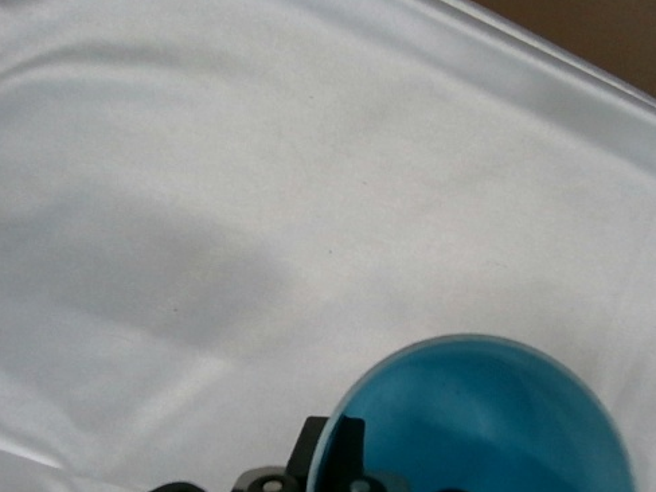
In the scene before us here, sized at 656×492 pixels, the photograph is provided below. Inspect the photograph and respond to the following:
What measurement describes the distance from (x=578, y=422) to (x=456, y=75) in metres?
0.231

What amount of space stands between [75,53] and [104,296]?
142mm

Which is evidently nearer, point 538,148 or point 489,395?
point 489,395

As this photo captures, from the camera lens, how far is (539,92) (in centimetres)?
32.4

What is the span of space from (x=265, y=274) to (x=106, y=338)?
10.5 centimetres

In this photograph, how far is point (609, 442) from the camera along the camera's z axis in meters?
0.149

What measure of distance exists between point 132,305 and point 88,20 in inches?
6.57

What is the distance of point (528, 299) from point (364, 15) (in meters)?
0.207

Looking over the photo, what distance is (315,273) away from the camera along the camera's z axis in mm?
330

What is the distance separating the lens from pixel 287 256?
1.076 ft

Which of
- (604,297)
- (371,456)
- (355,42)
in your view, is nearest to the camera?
(371,456)

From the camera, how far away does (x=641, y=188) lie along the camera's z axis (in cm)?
33.3

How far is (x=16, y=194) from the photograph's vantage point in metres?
0.318

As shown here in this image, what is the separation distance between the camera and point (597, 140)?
0.329m

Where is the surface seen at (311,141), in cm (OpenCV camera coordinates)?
(-1.0, -6.3, 32.2)

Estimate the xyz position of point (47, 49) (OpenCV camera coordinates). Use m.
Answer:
(-0.159, -0.112, 0.311)

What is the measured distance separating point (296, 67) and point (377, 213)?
0.100m

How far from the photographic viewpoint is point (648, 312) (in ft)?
1.120

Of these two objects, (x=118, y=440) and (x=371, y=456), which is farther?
(x=118, y=440)

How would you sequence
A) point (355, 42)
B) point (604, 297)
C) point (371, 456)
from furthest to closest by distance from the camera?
1. point (604, 297)
2. point (355, 42)
3. point (371, 456)

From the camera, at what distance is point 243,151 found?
321 millimetres

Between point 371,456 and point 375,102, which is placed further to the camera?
point 375,102

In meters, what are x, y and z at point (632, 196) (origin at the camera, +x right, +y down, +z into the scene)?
(0.203, -0.033, 0.334)
